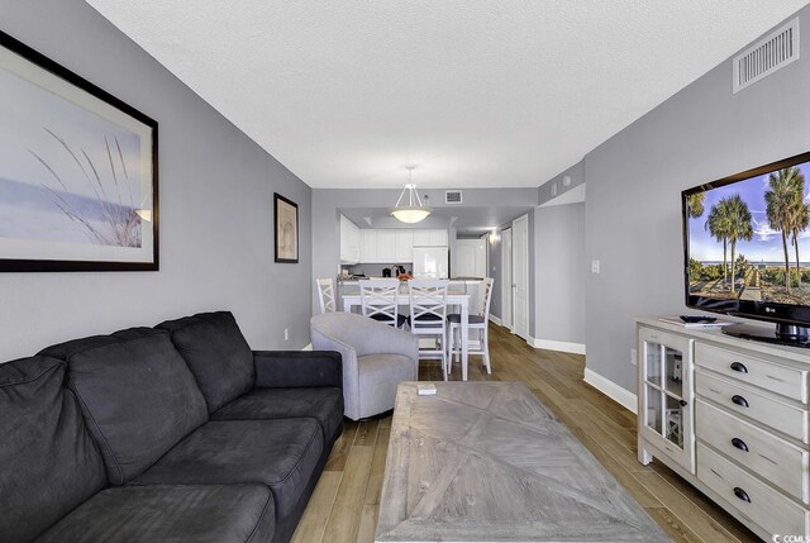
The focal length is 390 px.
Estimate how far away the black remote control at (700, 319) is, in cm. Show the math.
Opposite edges: (680, 318), (717, 319)
Real span across the view ≈ 20.0 cm
Span in pixels = √((717 - 680)² + (319 - 318)²) = 37 px
Distance from the camera = focal length · real span / span in pixels = 390 · 20.0 / 37 = 210.8 cm
